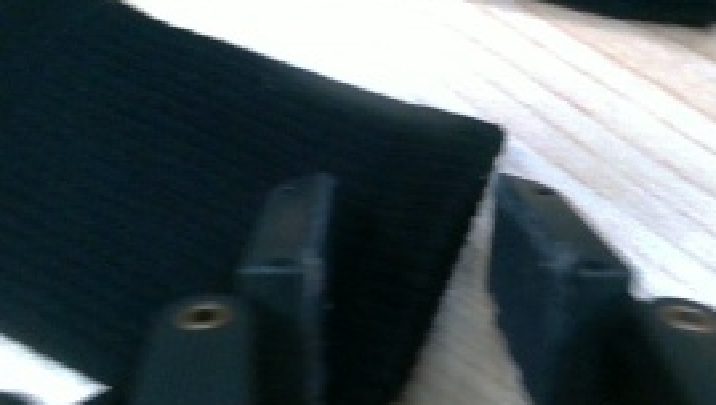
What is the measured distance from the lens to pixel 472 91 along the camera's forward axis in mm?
128

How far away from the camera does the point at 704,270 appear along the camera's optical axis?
11.1cm

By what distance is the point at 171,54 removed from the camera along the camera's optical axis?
4.61 inches

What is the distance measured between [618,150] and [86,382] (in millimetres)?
110

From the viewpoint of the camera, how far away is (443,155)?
0.323ft

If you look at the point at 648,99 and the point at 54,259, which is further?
the point at 648,99

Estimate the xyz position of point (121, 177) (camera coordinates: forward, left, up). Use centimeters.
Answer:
(10.1, 4.2, 0.4)

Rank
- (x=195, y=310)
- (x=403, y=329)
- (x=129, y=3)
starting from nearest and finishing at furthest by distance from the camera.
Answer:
(x=195, y=310) < (x=403, y=329) < (x=129, y=3)

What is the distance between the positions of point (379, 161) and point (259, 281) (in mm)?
37

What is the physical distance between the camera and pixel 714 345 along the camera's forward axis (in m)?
0.06

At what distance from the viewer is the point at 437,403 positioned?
104 mm

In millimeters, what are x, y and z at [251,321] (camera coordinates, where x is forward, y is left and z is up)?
(66, 12, -14)

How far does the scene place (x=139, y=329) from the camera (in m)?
0.09

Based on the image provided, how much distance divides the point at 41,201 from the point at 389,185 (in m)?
0.06

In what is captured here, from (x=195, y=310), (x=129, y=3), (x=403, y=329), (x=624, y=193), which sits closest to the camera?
(x=195, y=310)

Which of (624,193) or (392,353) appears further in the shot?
(624,193)

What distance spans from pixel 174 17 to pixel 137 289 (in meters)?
0.07

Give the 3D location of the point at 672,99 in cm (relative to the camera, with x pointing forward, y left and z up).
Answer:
(12.5, -6.8, 2.2)

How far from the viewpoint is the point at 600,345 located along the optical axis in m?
0.07

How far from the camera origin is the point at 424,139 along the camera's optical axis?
10.0 cm

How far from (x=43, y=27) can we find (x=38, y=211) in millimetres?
59

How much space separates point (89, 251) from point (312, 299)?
47mm
